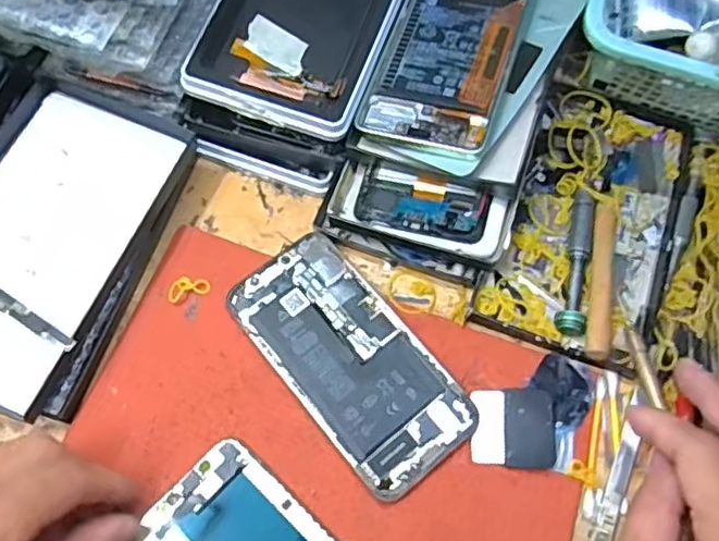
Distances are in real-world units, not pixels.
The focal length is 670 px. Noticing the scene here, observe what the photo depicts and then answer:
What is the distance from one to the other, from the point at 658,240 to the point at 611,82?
0.327ft

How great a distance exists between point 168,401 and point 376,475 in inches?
4.46

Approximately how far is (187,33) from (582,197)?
245 mm

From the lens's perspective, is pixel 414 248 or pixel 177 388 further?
pixel 414 248

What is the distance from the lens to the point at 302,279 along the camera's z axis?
37.2 centimetres

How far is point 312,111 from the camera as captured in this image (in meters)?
0.364

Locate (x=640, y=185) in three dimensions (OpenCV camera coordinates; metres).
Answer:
(0.170, -0.052, 0.407)

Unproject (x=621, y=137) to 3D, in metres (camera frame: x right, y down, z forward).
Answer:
(0.161, -0.082, 0.411)

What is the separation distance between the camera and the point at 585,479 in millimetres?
339

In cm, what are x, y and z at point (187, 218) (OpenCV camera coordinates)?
(-10.1, -3.1, 39.5)

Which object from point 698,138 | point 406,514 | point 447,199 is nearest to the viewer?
point 406,514

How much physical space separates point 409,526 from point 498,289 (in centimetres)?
13.4

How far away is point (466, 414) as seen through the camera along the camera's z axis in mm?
346

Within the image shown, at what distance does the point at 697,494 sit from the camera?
0.263m

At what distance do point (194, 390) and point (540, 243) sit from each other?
0.207m

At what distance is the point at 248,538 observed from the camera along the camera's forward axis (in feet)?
1.056

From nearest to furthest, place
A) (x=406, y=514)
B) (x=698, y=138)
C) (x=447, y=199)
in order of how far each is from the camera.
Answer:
(x=406, y=514) → (x=447, y=199) → (x=698, y=138)

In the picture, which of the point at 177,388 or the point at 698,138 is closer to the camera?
the point at 177,388

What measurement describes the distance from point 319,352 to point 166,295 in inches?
3.55

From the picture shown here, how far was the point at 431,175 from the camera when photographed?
36.8cm

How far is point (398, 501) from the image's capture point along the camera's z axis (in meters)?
0.331

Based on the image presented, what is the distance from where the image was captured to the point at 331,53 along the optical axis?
1.240 ft
